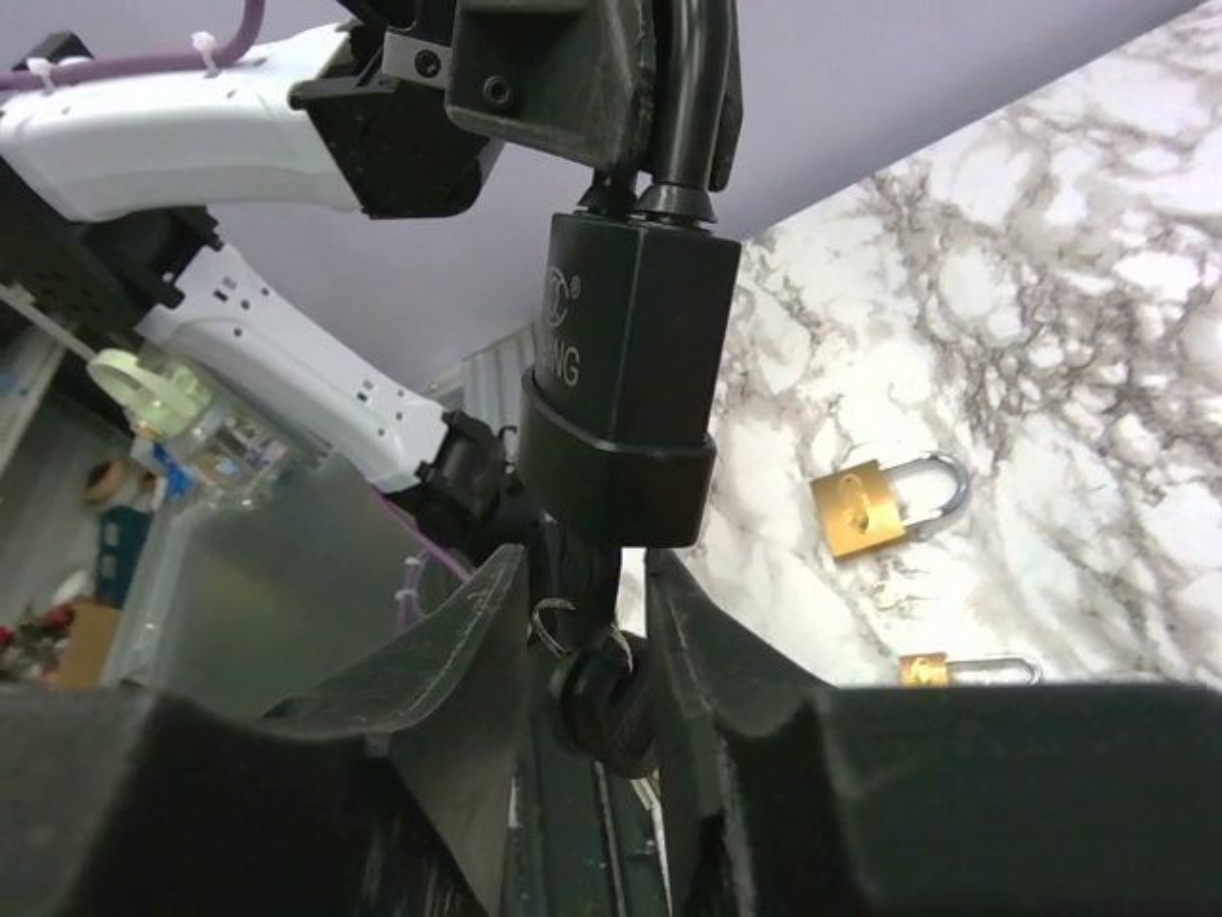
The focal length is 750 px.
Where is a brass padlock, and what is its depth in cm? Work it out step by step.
Location: (860, 511)
Opposite edges: (823, 521), (964, 473)
Size in pixels = sqrt((964 - 823)^2 + (521 - 473)^2) = 149 px
Actual size: about 9.9 cm
Depth = focal length * actual size / size in pixels = 750 * 9.9 / 149 = 49.8 cm
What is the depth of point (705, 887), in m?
0.07
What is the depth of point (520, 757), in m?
0.54
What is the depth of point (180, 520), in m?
0.96
